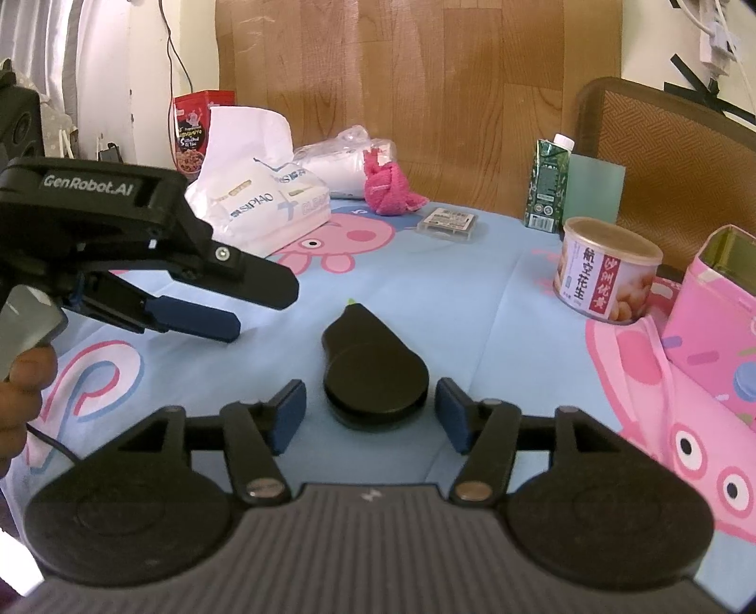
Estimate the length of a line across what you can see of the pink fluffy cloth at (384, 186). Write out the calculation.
True size ≈ 5.7 cm
Edge pixels: (366, 203), (402, 171)
Size in pixels = √((402 - 366)² + (203 - 171)²) = 48 px
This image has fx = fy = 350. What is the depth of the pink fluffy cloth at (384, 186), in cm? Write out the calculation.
Depth = focal length × true size / size in pixels = 350 × 5.7 / 48 = 41.6 cm
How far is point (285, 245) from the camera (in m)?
0.321
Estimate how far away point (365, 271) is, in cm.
27.6
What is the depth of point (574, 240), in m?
0.218
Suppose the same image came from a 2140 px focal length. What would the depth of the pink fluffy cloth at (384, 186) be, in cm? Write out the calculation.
Depth = focal length × true size / size in pixels = 2140 × 5.7 / 48 = 254.1 cm
